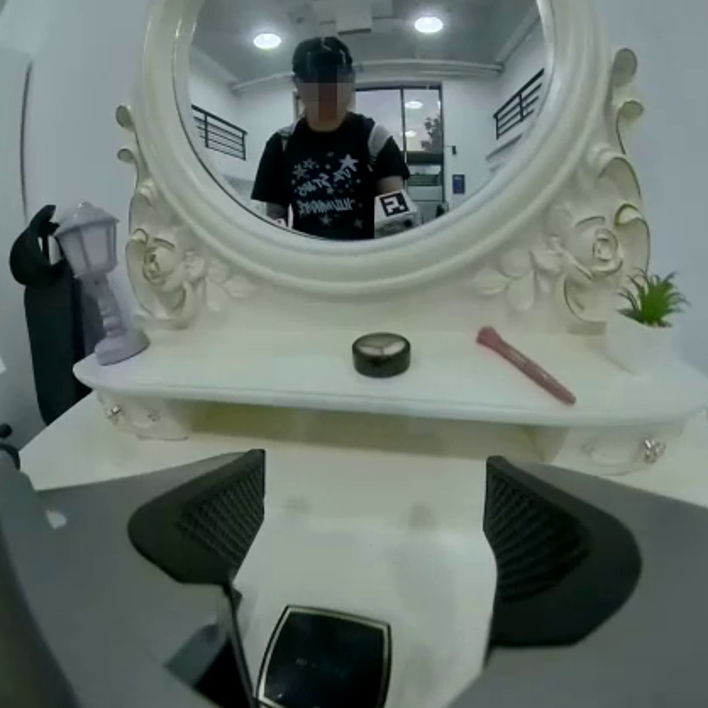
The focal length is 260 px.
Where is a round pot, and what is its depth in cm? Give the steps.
Location: (383, 353)
Opposite edges: (353, 355), (410, 355)
Size in the image = 410 - 353 = 57 px
Real size ≈ 4.6 cm
Distance from the camera = focal length · real size / size in the image = 260 · 4.6 / 57 = 21.0 cm
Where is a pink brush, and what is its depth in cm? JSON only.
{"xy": [527, 363], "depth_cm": 18.8}
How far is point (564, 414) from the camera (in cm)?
14.7
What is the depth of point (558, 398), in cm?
15.6
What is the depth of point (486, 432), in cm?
24.9
